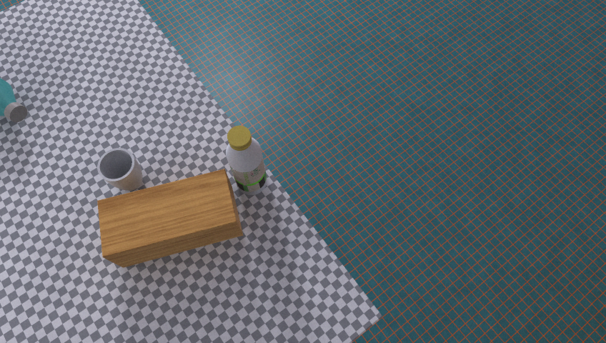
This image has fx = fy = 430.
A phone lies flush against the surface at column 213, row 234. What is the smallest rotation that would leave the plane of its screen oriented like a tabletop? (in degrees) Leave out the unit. 90
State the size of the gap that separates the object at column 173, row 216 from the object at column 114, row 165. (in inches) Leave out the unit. 1.1
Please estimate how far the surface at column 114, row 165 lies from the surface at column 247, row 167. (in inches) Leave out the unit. 9.1
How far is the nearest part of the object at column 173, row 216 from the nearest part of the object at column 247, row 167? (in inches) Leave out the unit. 0.3
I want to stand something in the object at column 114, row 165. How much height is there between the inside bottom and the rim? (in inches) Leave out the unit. 2.3
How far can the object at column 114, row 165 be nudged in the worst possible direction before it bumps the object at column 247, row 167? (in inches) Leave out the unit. 5.6
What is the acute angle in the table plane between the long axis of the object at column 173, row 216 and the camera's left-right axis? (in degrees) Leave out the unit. 16
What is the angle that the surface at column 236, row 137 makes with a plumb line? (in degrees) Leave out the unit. 90
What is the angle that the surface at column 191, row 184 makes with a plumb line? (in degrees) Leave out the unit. 90
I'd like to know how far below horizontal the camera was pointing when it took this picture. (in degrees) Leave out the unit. 66
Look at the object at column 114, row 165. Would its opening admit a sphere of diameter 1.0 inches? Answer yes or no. yes
